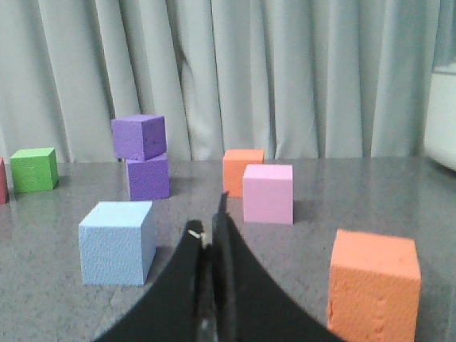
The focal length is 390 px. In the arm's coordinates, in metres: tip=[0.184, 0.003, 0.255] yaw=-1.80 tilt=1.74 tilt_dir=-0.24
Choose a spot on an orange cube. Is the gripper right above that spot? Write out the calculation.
Orange cube: at (376, 274)
Spot straight below the gripper: below the image
Gap right in the image ≈ 0.106 m
Gap up in the image ≈ 0.144 m
Image right, in the arm's axes = (cos(yaw), sin(yaw)) = (cos(-1.80), sin(-1.80)) = (-0.227, -0.974)
Image up, in the arm's axes = (-sin(yaw), cos(yaw)) = (0.974, -0.227)
Move = gap right × image right + gap up × image up = 0.106 × (-0.227, -0.974) + 0.144 × (0.974, -0.227) = (0.116, -0.136) m
Goal = tip + move = (0.184, 0.003) + (0.116, -0.136) = (0.300, -0.133) m
Distance to move = √(0.116² + (-0.136)²) = 0.179 m
Lined up (within 0.02 m)? 0.179 ≥ 0.02, so no
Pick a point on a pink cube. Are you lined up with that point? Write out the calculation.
Pink cube: at (268, 186)
Spot straight below the gripper: below the image
Gap right in the image ≈ 0.063 m
Gap up in the image ≈ 0.359 m
Image right, in the arm's axes = (cos(yaw), sin(yaw)) = (cos(-1.80), sin(-1.80)) = (-0.227, -0.974)
Image up, in the arm's axes = (-sin(yaw), cos(yaw)) = (0.974, -0.227)
Move = gap right × image right + gap up × image up = 0.063 × (-0.227, -0.974) + 0.359 × (0.974, -0.227) = (0.335, -0.143) m
Goal = tip + move = (0.184, 0.003) + (0.335, -0.143) = (0.519, -0.140) m
Distance to move = √(0.335² + (-0.143)²) = 0.364 m
Lined up (within 0.02 m)? 0.364 ≥ 0.02, so no
